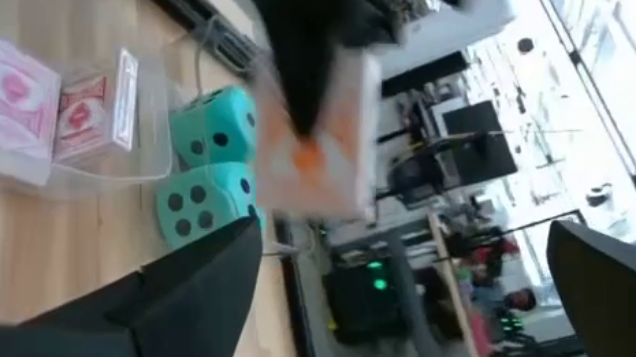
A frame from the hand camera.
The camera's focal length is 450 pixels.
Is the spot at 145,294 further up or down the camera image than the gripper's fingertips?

down

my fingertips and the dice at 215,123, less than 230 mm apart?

nope

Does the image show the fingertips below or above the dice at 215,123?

below

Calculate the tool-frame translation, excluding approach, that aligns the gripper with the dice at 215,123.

177 mm to the left, 78 mm down

